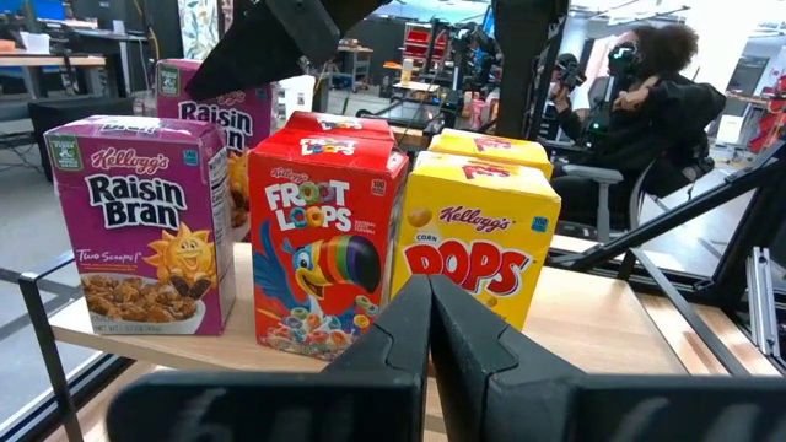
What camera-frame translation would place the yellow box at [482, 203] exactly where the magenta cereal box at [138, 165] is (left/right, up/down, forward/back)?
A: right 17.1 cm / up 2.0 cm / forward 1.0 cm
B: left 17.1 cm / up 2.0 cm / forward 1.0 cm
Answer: B
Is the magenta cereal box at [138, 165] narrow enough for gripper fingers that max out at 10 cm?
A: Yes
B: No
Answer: A
